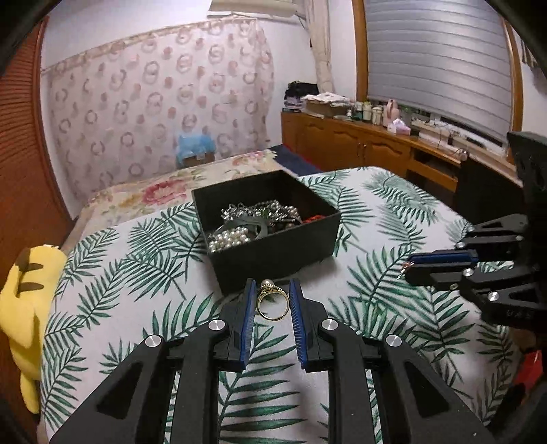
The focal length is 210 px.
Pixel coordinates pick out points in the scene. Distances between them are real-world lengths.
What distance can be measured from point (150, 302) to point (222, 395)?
12.0 centimetres

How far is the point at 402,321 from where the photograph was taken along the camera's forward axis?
0.156 metres

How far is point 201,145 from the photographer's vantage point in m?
1.820

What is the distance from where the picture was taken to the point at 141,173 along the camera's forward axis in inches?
67.26

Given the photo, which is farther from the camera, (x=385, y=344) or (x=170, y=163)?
(x=170, y=163)

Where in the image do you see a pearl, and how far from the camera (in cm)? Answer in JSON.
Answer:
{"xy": [271, 302], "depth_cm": 18.5}

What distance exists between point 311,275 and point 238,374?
12.0 cm

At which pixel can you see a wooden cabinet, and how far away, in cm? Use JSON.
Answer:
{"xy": [359, 143], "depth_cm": 137.8}

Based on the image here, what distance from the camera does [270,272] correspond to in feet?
0.644

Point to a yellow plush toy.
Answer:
(23, 290)

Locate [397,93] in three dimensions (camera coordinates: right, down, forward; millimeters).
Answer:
(1066, -1191, 1274)

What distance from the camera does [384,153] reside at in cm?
121.9

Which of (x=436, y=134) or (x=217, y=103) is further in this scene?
(x=217, y=103)

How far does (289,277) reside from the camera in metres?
0.208

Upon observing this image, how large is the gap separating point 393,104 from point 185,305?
1.779 metres

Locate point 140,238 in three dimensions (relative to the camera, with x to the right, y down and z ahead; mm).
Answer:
(-193, 9, 262)

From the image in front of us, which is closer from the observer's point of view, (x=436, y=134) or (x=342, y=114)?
(x=436, y=134)

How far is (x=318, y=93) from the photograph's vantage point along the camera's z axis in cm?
182.6

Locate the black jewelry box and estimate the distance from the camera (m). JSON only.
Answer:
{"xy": [273, 253], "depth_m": 0.183}

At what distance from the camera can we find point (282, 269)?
0.203m

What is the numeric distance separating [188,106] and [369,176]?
1.917 meters
